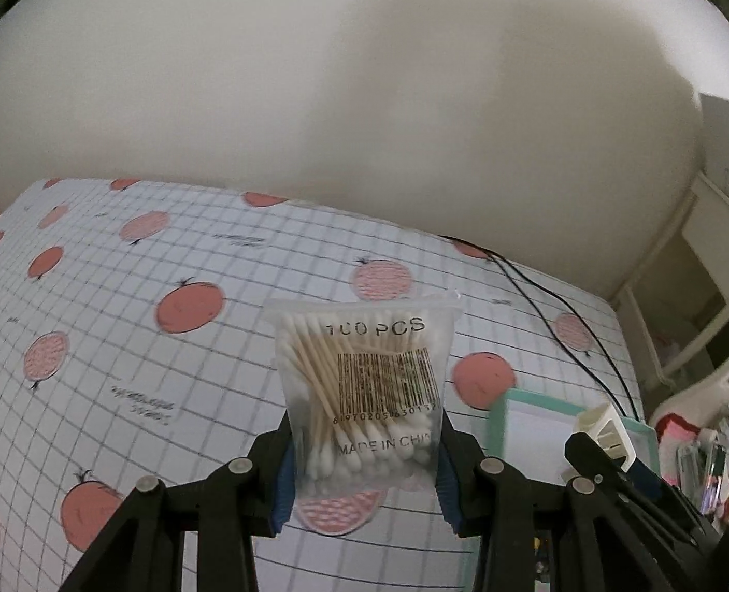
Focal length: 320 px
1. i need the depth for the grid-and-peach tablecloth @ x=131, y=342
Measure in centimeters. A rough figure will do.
Around 24 centimeters
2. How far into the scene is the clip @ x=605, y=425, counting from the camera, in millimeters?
Around 148 millimeters
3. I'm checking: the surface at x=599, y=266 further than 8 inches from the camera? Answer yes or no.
Yes
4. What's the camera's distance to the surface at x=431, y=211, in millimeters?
Around 477 millimeters
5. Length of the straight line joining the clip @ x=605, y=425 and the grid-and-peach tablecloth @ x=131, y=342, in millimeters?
Around 387 millimeters
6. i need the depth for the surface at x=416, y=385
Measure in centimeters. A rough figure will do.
Around 10 centimeters
